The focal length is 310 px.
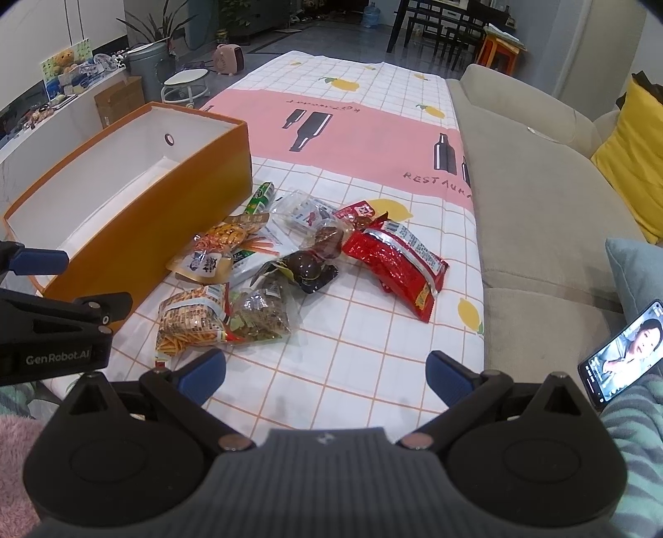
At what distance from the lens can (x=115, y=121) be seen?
1201mm

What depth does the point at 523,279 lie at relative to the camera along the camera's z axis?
0.388 meters

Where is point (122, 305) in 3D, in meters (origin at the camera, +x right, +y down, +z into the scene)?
(-0.123, 0.015, 0.157)

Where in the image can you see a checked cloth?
[373,352]

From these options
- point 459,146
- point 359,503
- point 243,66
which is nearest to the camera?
point 359,503

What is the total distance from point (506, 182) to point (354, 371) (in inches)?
18.91

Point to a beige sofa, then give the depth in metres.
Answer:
(538, 207), 0.477 metres

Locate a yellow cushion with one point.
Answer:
[630, 154]

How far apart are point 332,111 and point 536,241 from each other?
1.552ft

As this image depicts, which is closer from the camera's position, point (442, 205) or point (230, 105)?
point (442, 205)

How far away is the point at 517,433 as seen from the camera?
0.173ft

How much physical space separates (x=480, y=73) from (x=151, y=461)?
3.956 feet

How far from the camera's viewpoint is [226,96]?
62.0cm

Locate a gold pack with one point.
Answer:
[208, 260]

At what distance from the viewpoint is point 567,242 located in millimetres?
430

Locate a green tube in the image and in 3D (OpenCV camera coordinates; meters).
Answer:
[261, 198], at (-0.083, -0.104, 0.381)

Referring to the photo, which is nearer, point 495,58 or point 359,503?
point 359,503

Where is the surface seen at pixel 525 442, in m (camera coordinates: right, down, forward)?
(0.042, 0.035, 0.049)

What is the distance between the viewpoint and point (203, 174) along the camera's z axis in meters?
0.304

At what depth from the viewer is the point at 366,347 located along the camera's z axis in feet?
0.989

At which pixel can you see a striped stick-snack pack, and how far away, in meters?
[190, 318], 0.244 meters

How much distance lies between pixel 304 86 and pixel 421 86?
0.362 metres

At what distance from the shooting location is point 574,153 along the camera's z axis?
66.7 cm
